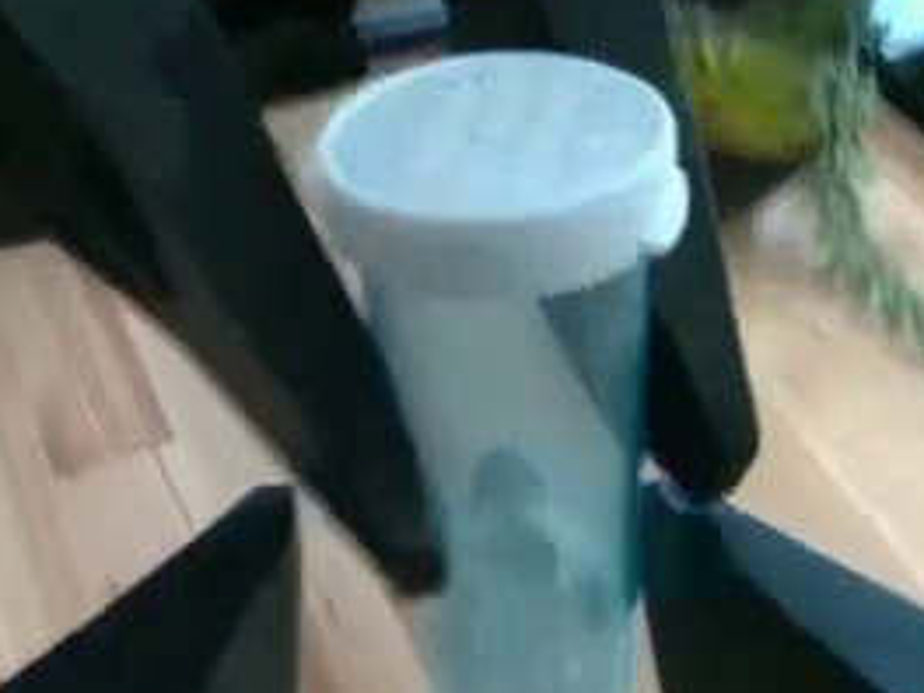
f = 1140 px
1. If I'm looking through this camera, how far away is the white cap at pixel x=502, y=176, in cm? Roughly is fine. Digits only.
8
2. Quick one: is the white cap at pixel x=502, y=176 under 1 cm wide?
No.
